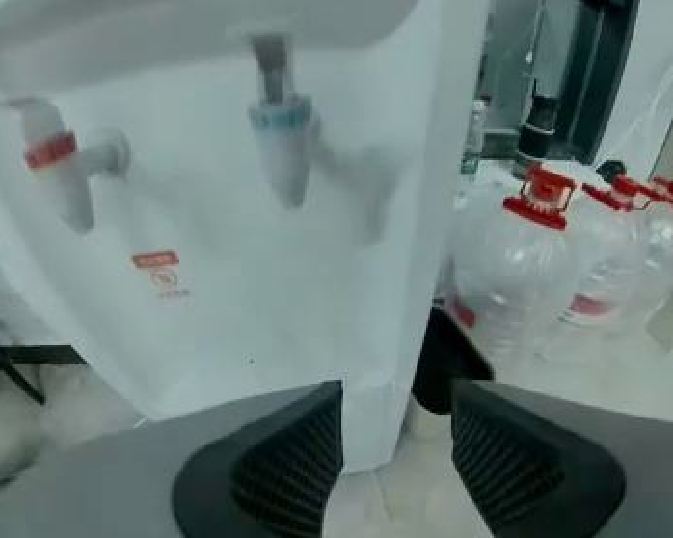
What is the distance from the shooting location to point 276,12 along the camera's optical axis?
95mm

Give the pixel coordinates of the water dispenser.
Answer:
(162, 43)

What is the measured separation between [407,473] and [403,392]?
337mm

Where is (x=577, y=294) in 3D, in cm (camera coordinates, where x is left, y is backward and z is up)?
(-55.0, -53.3, -7.1)

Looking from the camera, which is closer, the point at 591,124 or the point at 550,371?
the point at 550,371

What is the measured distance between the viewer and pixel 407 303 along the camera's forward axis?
225 millimetres

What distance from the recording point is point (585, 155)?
0.815 meters

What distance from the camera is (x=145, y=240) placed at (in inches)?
6.86

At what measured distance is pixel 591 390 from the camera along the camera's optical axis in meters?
0.574

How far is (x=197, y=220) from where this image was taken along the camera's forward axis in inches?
6.63

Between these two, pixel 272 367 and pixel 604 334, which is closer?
pixel 272 367

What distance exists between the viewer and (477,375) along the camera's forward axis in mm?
524

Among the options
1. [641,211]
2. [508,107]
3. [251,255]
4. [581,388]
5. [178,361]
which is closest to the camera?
[251,255]

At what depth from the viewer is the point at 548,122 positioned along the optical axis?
0.587 m

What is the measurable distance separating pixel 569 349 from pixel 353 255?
80.3 centimetres

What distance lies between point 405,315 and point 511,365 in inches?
24.52

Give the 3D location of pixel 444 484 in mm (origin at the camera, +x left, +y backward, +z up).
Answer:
(-196, -492, -441)

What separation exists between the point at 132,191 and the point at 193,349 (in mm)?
143
